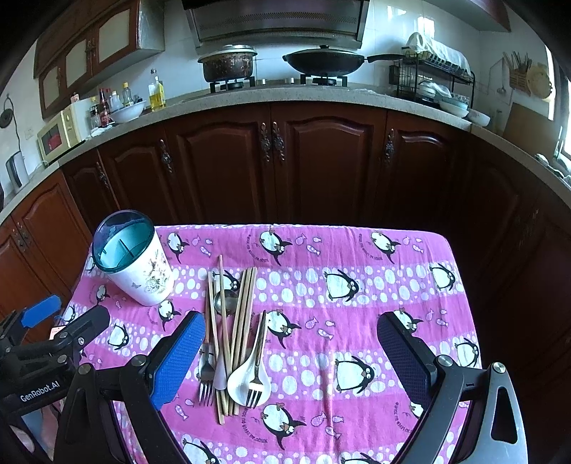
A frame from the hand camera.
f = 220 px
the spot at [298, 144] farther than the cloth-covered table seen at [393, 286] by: 0.357 meters
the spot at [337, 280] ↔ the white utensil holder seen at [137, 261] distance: 0.303 meters
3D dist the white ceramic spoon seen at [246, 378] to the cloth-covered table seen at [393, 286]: 0.258 meters
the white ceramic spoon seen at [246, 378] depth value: 0.238 meters
